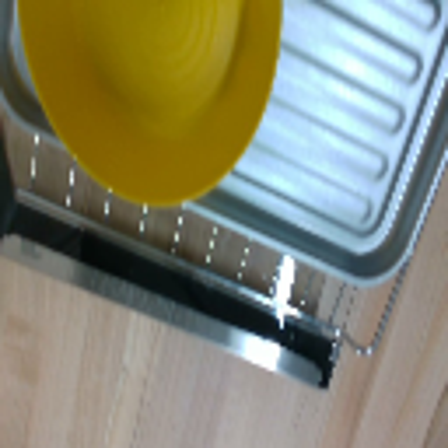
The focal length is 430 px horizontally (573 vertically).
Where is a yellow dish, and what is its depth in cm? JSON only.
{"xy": [159, 103], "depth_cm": 24.4}
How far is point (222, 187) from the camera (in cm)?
25.7
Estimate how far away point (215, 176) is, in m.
0.221
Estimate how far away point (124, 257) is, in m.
0.305
